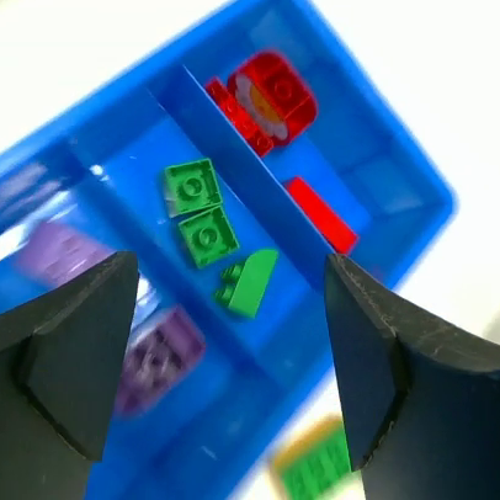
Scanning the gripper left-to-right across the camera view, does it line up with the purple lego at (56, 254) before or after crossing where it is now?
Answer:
before
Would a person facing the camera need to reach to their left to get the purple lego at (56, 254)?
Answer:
no
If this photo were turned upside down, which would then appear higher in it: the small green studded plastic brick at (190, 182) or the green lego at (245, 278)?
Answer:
the green lego
